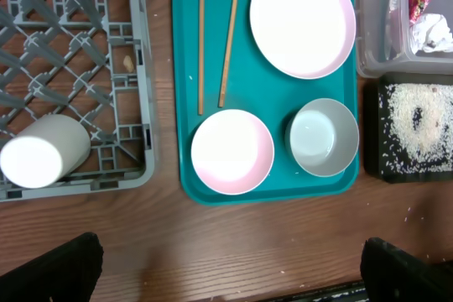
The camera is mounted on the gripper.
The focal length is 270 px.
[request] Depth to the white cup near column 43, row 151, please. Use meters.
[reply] It's 0.271 m away.
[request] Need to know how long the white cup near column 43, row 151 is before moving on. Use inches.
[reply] Somewhere around 3.9 in.
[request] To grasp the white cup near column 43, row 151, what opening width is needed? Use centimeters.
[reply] I'd put it at 6.4 cm.
